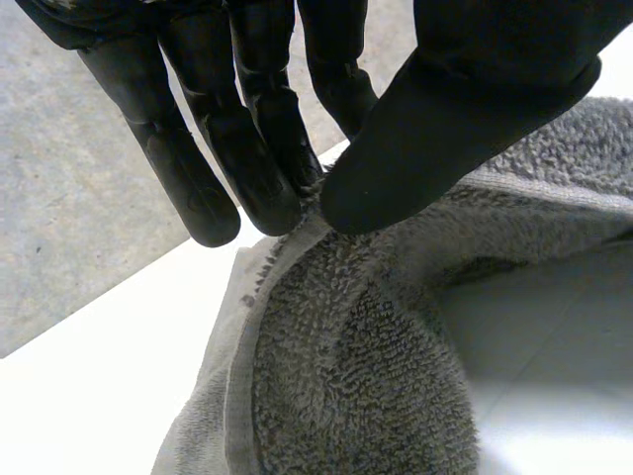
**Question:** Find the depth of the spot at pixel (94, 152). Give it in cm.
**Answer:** The depth is 54.2 centimetres.

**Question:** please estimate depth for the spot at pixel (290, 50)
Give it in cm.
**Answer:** It's 67.7 centimetres away.

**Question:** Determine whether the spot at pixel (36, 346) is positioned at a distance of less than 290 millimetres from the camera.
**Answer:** No.

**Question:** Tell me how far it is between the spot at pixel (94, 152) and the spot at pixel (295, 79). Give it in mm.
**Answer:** About 351 millimetres apart.

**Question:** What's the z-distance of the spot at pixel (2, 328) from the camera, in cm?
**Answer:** It's roughly 51.4 centimetres from the lens.

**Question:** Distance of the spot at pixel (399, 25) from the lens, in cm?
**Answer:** The spot at pixel (399, 25) sits about 79.4 centimetres away.

